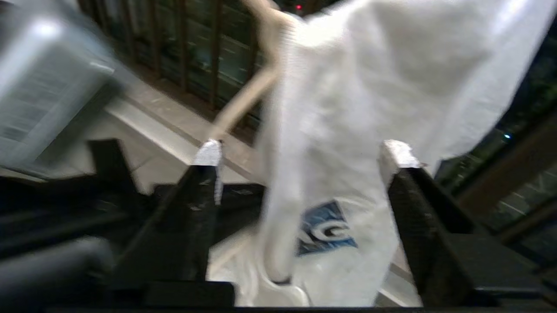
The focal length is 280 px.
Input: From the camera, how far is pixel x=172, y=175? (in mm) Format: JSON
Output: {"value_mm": 1167}
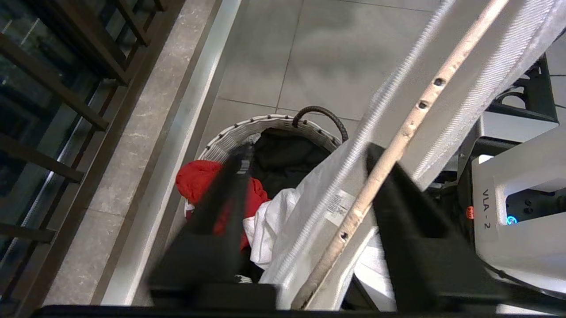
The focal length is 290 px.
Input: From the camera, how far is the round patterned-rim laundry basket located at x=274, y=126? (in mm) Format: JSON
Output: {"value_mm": 690}
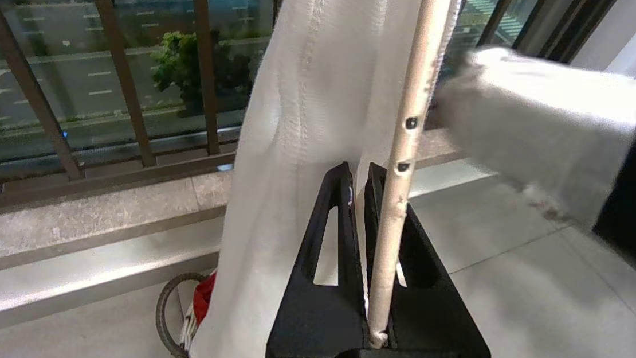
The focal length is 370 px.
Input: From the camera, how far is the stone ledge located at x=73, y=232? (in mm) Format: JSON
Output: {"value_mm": 714}
